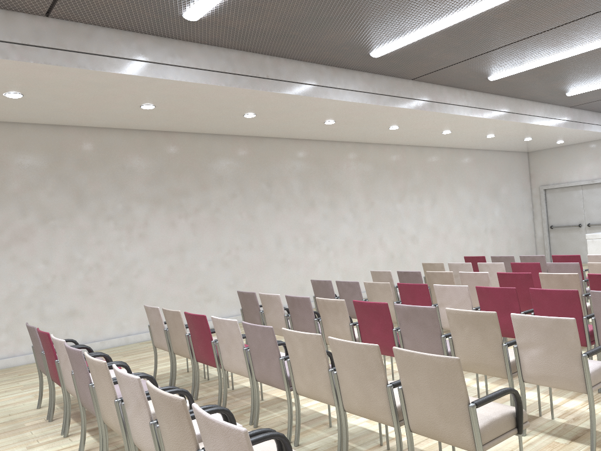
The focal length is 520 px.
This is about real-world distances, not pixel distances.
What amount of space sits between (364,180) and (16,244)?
7170mm

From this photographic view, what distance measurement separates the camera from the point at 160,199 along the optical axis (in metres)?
8.89

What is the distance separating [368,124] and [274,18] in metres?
4.29

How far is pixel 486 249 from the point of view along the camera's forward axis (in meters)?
14.6

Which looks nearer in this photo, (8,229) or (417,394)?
(417,394)

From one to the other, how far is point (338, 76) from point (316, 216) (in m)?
3.76

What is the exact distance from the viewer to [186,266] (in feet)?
29.9

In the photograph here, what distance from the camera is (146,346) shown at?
8.11 metres

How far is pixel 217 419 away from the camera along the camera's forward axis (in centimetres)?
199

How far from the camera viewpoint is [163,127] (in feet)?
28.4

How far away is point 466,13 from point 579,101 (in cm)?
702

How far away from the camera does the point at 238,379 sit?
19.0ft

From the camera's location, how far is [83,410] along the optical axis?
13.1 ft

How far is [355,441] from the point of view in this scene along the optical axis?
12.7 ft

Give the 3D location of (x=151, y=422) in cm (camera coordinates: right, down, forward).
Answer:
(-78, 103, 273)

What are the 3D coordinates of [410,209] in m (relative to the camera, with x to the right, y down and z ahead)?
(2.70, -0.39, 12.76)

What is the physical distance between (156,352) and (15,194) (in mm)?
3469

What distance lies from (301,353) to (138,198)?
584 centimetres

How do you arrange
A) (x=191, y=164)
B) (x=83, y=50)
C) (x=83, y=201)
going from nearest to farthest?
1. (x=83, y=50)
2. (x=83, y=201)
3. (x=191, y=164)

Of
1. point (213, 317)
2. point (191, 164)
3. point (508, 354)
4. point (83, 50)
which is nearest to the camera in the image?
point (508, 354)

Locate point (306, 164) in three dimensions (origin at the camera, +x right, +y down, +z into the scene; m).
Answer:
(0.13, -1.29, 10.87)

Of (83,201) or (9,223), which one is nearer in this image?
(9,223)

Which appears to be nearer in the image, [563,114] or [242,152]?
[242,152]
